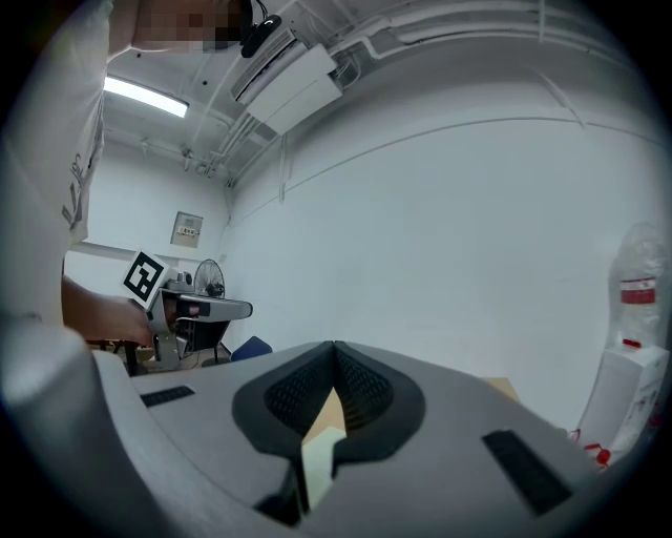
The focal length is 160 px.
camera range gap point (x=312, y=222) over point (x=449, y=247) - 56.1 cm.
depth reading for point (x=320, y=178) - 124.4 cm.
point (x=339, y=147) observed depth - 117.3 cm.
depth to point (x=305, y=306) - 115.5 cm.
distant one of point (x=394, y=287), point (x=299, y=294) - Point (x=299, y=294).
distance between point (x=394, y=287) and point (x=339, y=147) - 121.4 cm.
